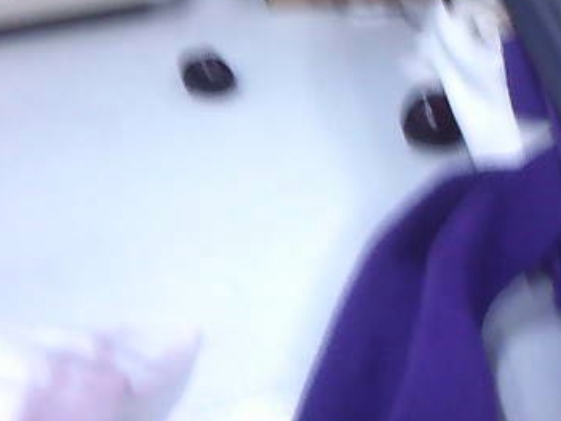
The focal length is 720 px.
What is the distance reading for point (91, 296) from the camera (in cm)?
29.5

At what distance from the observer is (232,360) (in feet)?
0.850

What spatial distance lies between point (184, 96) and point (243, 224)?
0.375 ft

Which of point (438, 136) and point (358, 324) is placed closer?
point (358, 324)

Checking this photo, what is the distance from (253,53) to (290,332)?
0.210 metres

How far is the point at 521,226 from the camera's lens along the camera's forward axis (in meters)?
0.239

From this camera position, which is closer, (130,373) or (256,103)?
(130,373)

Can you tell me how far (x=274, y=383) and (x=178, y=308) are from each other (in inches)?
2.12

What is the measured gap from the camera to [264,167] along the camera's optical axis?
1.116 feet

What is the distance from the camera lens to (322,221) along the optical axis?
306 millimetres

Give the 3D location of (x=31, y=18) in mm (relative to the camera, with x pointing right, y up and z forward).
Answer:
(-157, 122, 485)

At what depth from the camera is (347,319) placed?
9.59 inches

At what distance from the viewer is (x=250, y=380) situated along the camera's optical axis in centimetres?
25.2

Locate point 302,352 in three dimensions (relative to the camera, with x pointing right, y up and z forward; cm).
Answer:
(0.8, -5.0, 25.6)

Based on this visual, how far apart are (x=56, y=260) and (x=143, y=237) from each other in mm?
35

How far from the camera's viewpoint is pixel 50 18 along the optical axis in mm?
493

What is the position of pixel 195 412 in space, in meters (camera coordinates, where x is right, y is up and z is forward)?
(-0.028, -0.067, 0.246)

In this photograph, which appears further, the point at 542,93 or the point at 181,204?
the point at 181,204

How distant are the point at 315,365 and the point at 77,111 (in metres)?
0.220

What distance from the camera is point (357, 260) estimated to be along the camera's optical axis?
28.5 cm

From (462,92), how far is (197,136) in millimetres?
135
